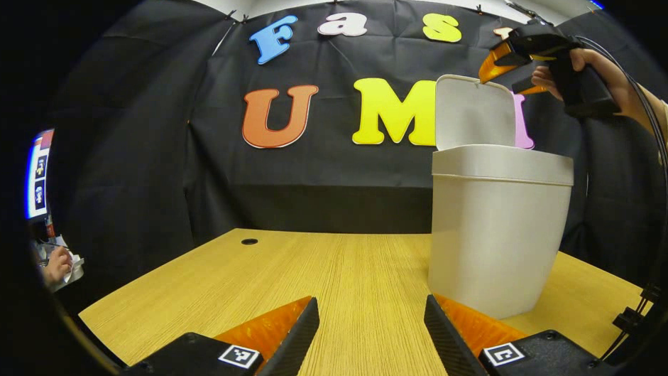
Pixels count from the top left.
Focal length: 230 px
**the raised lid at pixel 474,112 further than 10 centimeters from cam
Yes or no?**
yes

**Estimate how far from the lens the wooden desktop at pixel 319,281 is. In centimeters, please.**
Estimated at 39.7 centimeters.

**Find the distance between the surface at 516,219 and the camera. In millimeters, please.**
It's roughly 193 millimeters from the lens.

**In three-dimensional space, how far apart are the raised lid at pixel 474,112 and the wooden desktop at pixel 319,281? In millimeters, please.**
It comes to 470 millimeters.

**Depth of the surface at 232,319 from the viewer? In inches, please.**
10.3 inches or so.

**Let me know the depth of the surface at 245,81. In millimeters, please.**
Approximately 782 millimeters.

